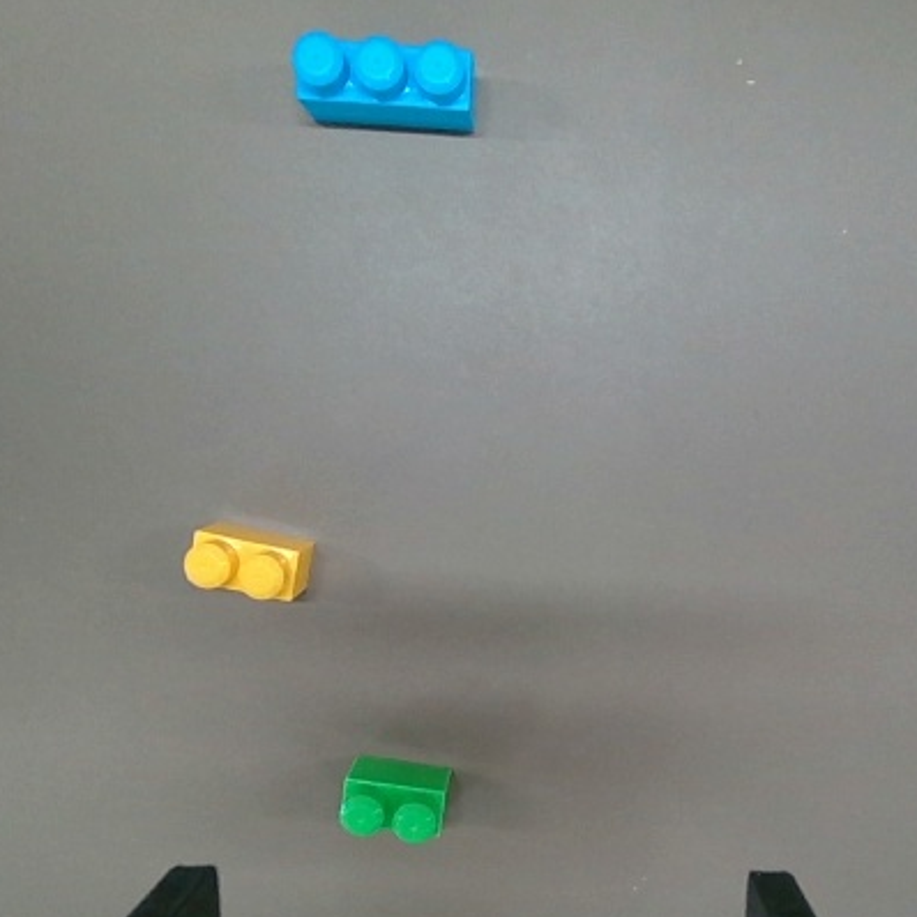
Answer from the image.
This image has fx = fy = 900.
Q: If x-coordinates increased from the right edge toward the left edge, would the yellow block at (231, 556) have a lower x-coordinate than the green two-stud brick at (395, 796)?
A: no
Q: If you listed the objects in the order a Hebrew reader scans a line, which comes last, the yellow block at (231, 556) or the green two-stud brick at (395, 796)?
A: the yellow block
